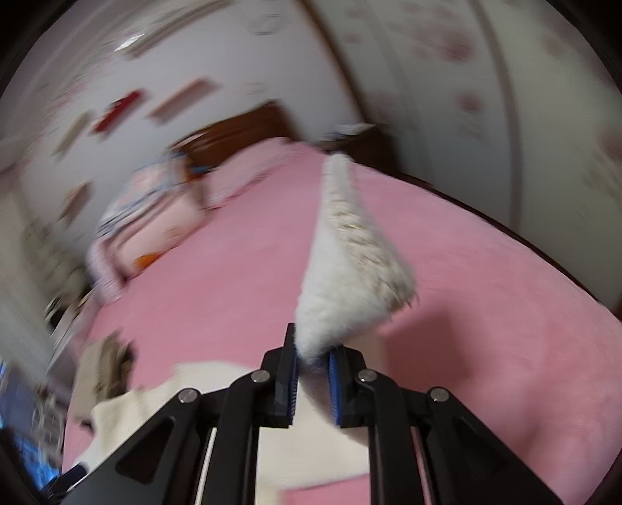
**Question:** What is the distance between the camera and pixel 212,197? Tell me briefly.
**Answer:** Estimated at 131.1 cm.

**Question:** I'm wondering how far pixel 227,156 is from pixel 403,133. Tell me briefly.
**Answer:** 123.9 cm or so.

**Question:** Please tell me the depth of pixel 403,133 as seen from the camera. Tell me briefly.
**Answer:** Looks like 136.5 cm.

